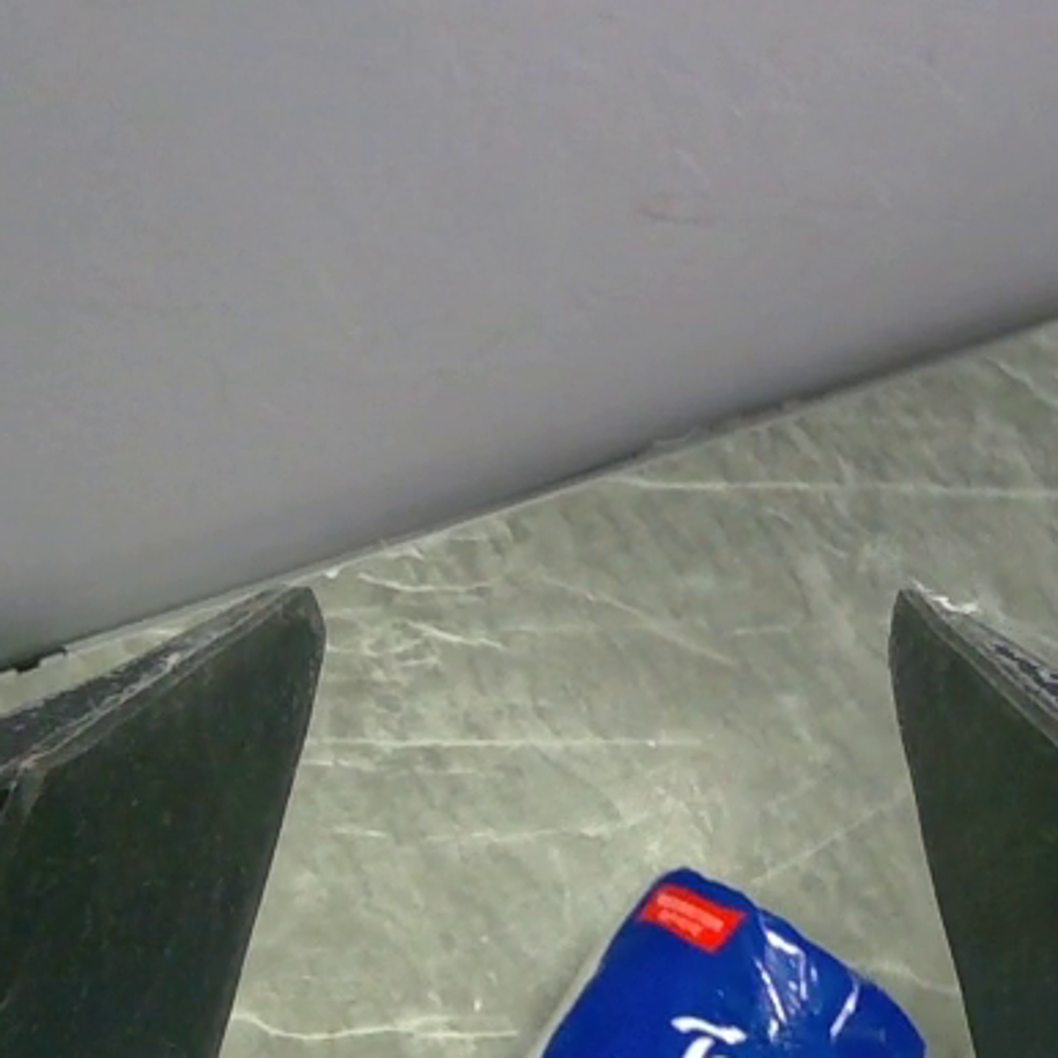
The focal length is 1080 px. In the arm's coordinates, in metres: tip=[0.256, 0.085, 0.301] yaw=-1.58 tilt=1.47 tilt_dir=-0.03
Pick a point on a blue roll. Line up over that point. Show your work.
Blue roll: pixel (716, 1053)
Going straight down, the gripper lands at: (495, 980)
Error right in the picture ~ 0.054 m
Error up in the picture ~ -0.033 m
Picture right, in the arm's axes = (cos(yaw), sin(yaw)) = (cos(-1.58), sin(-1.58)) = (-0.009, -1.000)
Picture up, in the arm's axes = (-sin(yaw), cos(yaw)) = (1.000, -0.009)
Move = error right * picture right + error up * picture up = 0.054 * (-0.009, -1.000) + (-0.033) * (1.000, -0.009) = (-0.033, -0.054) m
New position = tip + move = (0.256, 0.085) + (-0.033, -0.054) = (0.223, 0.031) m
Length of the move = sqrt((-0.033)**2 + (-0.054)**2) = 0.063 m
Already lined up (within 0.02 m)? 0.063 >= 0.02, so no
